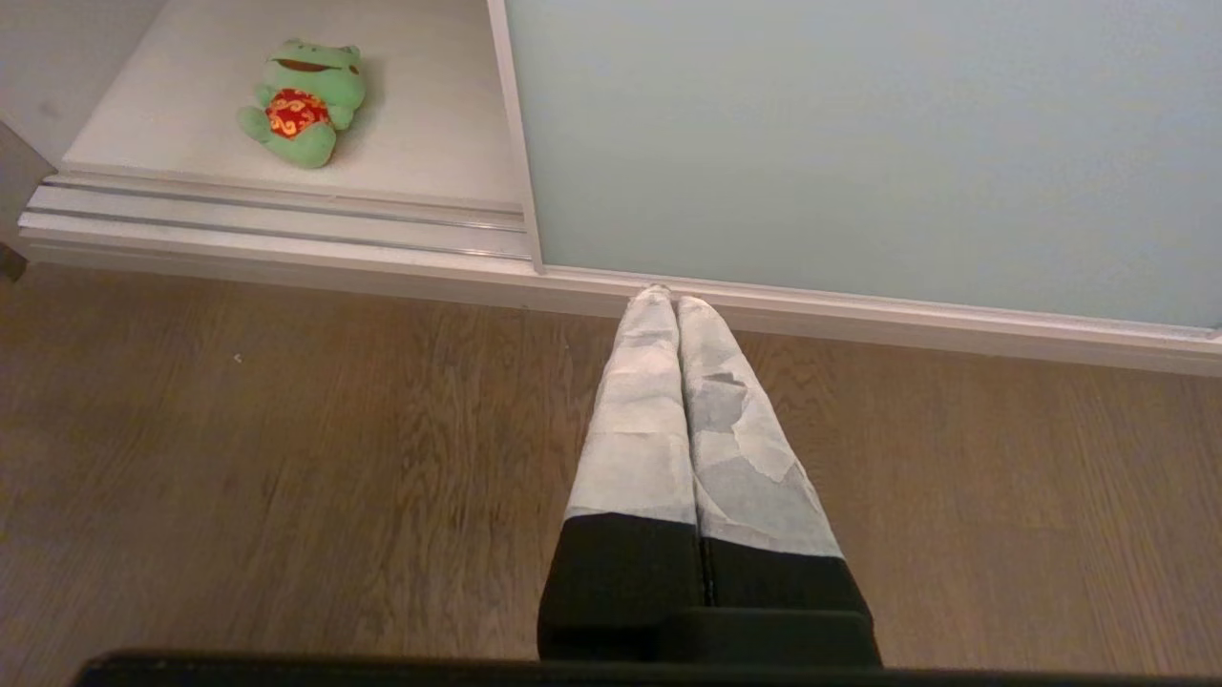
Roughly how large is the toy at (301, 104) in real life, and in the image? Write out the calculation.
Real span ≈ 15.2 cm
Edge pixels: (274, 153), (333, 48)
Apparent span = √((333 - 274)² + (153 - 48)²) = 120 px
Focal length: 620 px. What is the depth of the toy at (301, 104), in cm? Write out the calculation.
Depth = focal length · real span / apparent span = 620 · 15.2 / 120 = 78.5 cm
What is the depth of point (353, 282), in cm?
76.6
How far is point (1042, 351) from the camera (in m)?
0.751
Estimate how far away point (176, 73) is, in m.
0.825
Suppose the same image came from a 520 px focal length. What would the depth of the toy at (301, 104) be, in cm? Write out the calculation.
Depth = focal length · real span / apparent span = 520 · 15.2 / 120 = 65.9 cm
